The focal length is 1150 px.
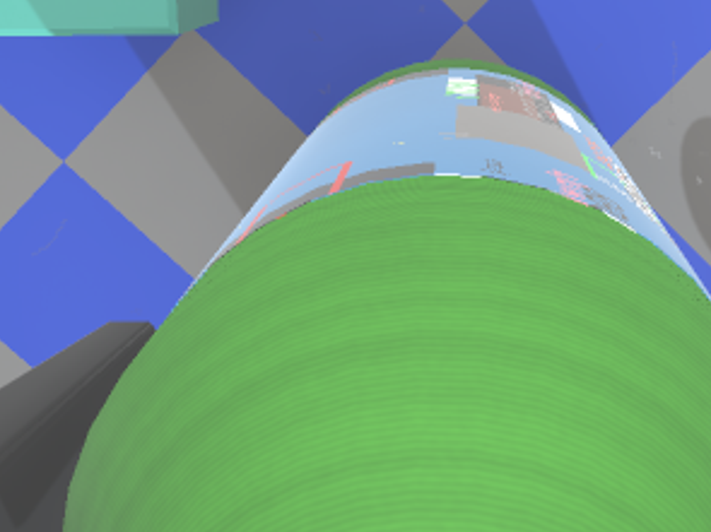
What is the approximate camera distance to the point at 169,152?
7.85 inches

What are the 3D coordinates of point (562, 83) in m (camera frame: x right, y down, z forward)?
(0.035, -0.031, 0.189)

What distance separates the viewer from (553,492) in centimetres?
6.8

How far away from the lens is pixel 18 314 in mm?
210

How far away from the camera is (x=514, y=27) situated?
0.615 feet

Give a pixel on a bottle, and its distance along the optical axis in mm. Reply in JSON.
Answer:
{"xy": [444, 499], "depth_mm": 67}

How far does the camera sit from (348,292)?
80 mm

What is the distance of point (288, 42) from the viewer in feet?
0.63

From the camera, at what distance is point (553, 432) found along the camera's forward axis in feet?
0.23

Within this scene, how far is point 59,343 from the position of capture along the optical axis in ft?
0.69
